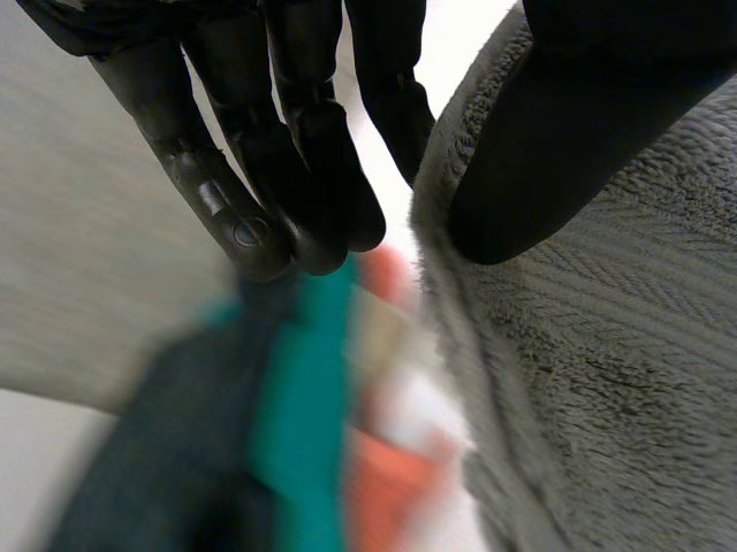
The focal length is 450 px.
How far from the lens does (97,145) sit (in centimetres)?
51.1

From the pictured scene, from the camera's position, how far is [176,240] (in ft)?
1.897

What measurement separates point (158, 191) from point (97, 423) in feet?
0.996

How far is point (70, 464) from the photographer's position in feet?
1.666

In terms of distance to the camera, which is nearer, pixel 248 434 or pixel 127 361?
pixel 248 434

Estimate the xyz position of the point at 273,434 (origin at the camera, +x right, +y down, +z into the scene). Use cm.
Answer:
(-6.1, 9.9, 28.8)

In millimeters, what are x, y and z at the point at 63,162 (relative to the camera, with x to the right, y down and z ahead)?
(-343, -132, 502)

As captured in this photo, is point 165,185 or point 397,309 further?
point 165,185

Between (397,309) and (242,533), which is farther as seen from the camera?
(397,309)

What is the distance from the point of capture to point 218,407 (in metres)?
0.296

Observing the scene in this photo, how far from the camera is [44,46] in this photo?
1.537ft

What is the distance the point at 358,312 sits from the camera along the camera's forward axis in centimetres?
32.5

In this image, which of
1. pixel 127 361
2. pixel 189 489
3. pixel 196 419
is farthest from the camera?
pixel 127 361

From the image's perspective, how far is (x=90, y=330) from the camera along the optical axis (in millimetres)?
563

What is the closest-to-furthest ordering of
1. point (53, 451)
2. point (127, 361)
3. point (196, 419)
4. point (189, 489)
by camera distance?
point (189, 489) < point (196, 419) < point (53, 451) < point (127, 361)

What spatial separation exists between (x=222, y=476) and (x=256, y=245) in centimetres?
20.4

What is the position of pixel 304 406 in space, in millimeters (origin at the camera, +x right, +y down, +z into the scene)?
(-41, 81, 287)

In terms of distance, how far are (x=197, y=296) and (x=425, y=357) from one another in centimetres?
39.8

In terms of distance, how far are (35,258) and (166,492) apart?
400 mm

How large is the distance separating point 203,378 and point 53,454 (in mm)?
292

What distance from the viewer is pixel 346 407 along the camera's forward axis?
28.2cm

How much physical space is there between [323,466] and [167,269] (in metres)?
0.409

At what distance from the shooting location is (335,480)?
0.267 m
